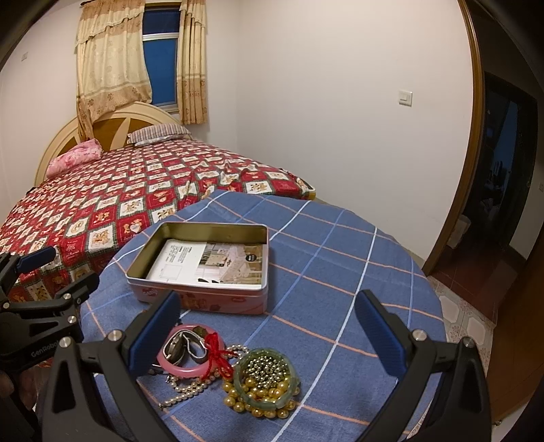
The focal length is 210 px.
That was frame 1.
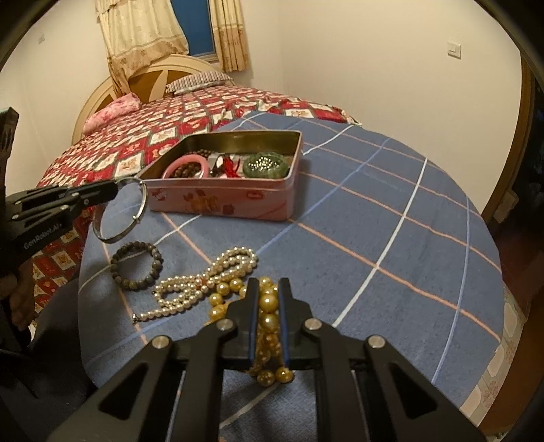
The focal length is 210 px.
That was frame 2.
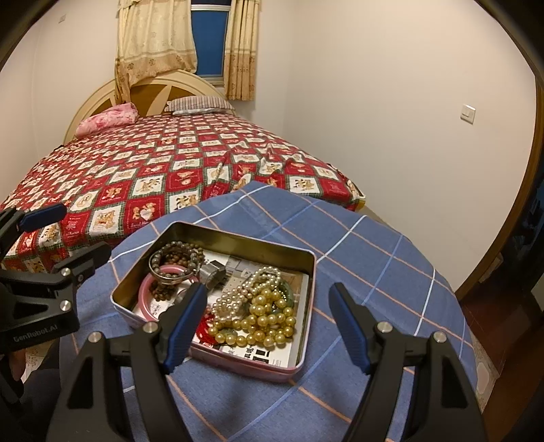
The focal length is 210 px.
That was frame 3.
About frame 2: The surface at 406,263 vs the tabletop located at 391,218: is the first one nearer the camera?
yes
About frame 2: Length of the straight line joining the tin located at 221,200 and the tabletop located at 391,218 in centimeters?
roughly 19.1 centimetres
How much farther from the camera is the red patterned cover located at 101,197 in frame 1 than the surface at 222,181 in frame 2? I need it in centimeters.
37.7 centimetres
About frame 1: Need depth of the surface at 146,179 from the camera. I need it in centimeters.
roughly 71.4 centimetres
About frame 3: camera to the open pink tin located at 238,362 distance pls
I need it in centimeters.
roughly 14.7 centimetres
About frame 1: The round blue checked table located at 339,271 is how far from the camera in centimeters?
roughly 32.7 centimetres
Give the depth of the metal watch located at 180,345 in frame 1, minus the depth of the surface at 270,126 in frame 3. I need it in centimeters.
-211.6 centimetres
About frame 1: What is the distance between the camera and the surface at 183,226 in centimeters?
roughly 36.3 centimetres
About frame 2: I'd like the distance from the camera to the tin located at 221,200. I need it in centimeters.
roughly 21.6 centimetres
